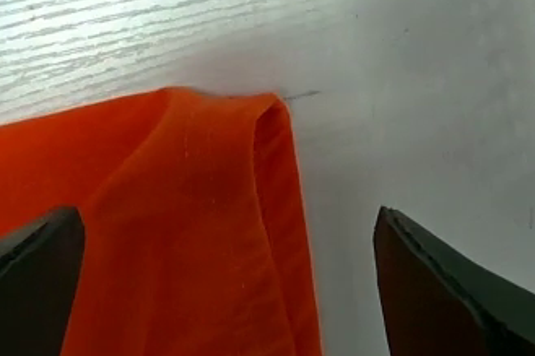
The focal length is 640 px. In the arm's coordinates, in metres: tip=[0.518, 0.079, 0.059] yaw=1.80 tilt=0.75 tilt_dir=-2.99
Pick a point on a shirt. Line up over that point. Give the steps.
Shirt: at (197, 243)
Spot straight below the gripper: (223, 195)
Offset right in the image ~ -0.009 m
Offset up in the image ~ -0.014 m
Image right, in the arm's axes = (cos(yaw), sin(yaw)) = (cos(1.80), sin(1.80)) = (-0.227, 0.974)
Image up, in the arm's axes = (-sin(yaw), cos(yaw)) = (-0.974, -0.227)
Move = offset right * image right + offset up * image up = -0.009 * (-0.227, 0.974) + (-0.014) * (-0.974, -0.227) = (0.016, -0.006) m
Target = tip + move = (0.518, 0.079) + (0.016, -0.006) = (0.534, 0.073) m
Distance to move = sqrt(0.016**2 + (-0.006)**2) = 0.017 m
Lined up before the move (within 0.02 m)? 0.017 < 0.02, so yes
